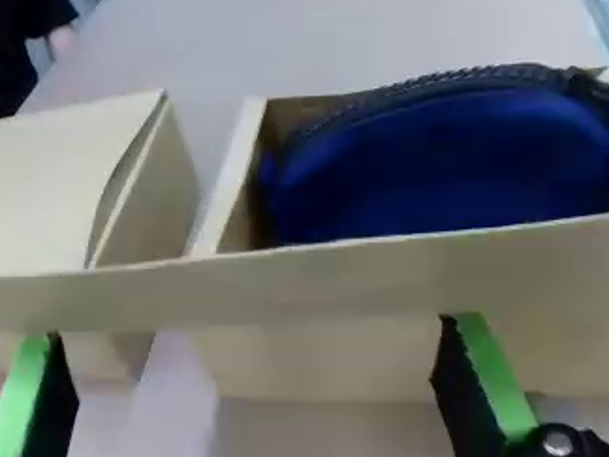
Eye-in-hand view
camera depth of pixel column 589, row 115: 34.7 cm
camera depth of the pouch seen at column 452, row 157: 38.1 cm
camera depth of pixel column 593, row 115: 34.8 cm
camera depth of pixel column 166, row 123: 45.9 cm
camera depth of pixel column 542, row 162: 36.6 cm
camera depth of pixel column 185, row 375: 39.3 cm
